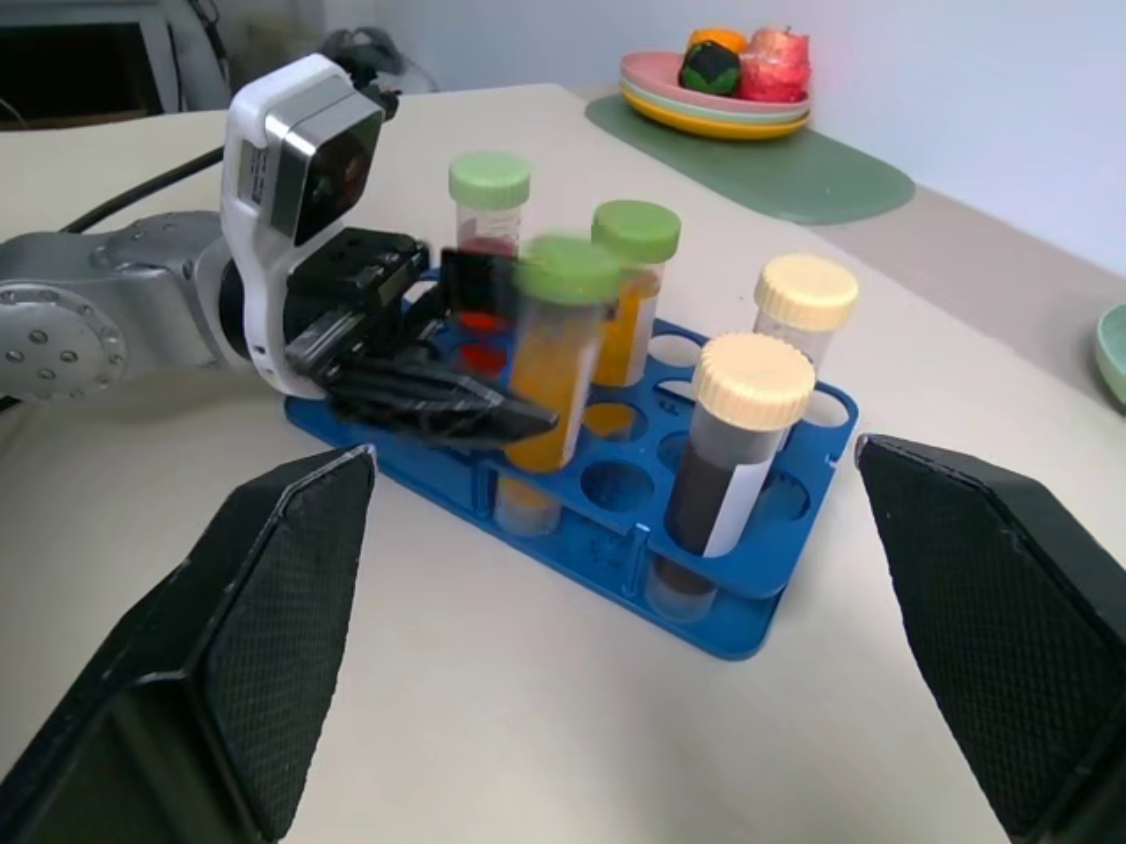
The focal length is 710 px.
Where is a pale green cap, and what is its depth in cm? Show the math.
Location: (486, 180)
Edges: (449, 181), (530, 181)
Apparent span = 530 - 449 = 81 px
Actual span: about 3.3 cm
Depth = focal length * actual span / apparent span = 710 * 3.3 / 81 = 28.9 cm
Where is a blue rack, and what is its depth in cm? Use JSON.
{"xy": [616, 484], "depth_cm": 27.3}
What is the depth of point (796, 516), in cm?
25.9
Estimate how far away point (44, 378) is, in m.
0.259
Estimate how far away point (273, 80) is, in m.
0.209
